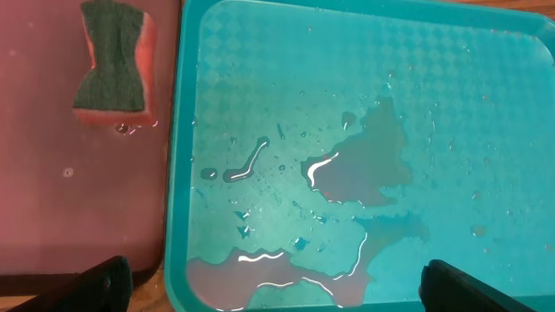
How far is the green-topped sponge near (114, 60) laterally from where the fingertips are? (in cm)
The side offset from the fingertips to the green-topped sponge near (114, 60) works out to 12 cm left.
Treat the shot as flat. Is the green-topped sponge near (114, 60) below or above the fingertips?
In the shot, the green-topped sponge near (114, 60) is above the fingertips.
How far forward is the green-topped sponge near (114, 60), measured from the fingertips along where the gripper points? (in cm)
Moving straight along its axis, the tool tip reaches the level of the green-topped sponge near (114, 60) after 16 cm.
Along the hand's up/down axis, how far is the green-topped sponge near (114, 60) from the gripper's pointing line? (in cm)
For the arm to point straight at the green-topped sponge near (114, 60), its up/down shift in the gripper's own frame is 5 cm up.
